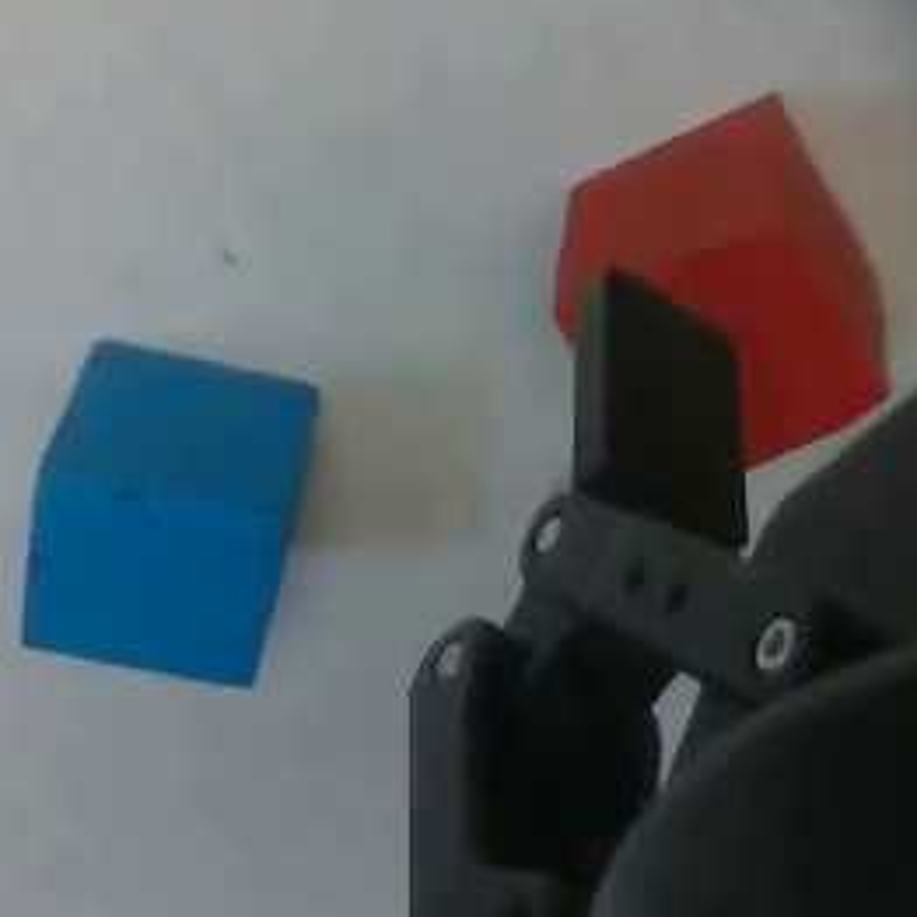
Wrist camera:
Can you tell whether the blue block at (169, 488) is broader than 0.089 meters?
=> No
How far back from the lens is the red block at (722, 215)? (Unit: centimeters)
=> About 39.4 centimeters.
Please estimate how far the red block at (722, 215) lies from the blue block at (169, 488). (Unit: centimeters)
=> roughly 12.7 centimeters
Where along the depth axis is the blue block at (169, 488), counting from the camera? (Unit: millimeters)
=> Somewhere near 430 millimeters.
